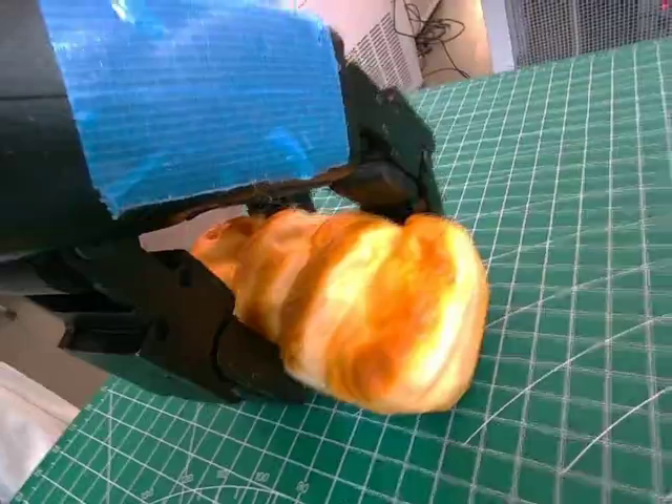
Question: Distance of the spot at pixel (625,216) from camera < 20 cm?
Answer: yes

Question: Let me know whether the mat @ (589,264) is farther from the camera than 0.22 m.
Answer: no

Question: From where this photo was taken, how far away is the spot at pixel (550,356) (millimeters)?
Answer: 118

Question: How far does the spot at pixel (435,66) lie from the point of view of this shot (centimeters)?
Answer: 201.8

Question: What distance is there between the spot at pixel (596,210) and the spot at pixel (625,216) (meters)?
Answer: 0.009

